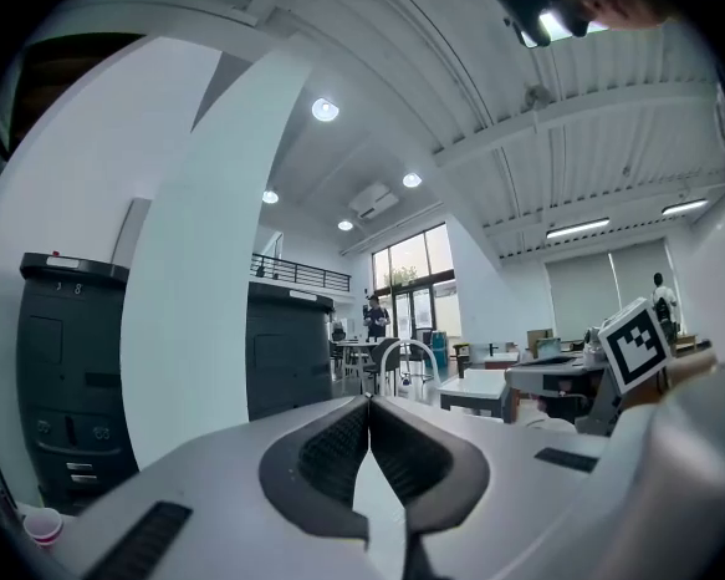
<question>Which has the larger depth value, pixel x=259, y=381 or pixel x=499, y=183?</question>
<answer>Pixel x=499, y=183</answer>
<question>What's the distance to pixel x=461, y=330 from the camera position?</question>
<answer>Approximately 15.0 feet</answer>
<question>Tell me if pixel x=461, y=329 is farther away than pixel x=272, y=387.</question>
<answer>Yes</answer>
<question>Depth to pixel x=427, y=204, please.</question>
<answer>Approximately 17.0 feet</answer>
<question>So how far away from us is pixel x=504, y=315 in this picture?</question>
<answer>Approximately 12.8 feet</answer>
<question>how far away is pixel x=461, y=329 from pixel x=461, y=330</question>
<answer>Approximately 0.1 feet</answer>
